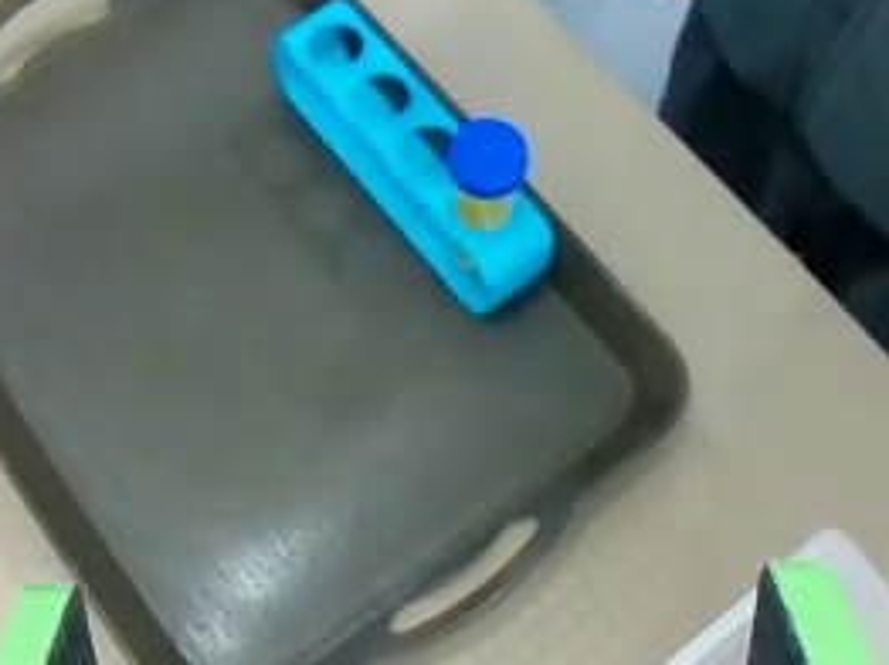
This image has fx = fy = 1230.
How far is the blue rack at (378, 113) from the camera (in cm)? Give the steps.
Real span ≈ 17.4 cm
Edges: (298, 24), (528, 287)
Span in pixels = √((528 − 298)² + (287 − 24)²) = 349 px
Distance from the camera = focal length × real span / span in pixels = 1230 × 17.4 / 349 = 61.3 cm
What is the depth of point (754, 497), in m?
0.566
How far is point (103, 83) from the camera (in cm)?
66.5
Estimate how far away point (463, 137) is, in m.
0.550
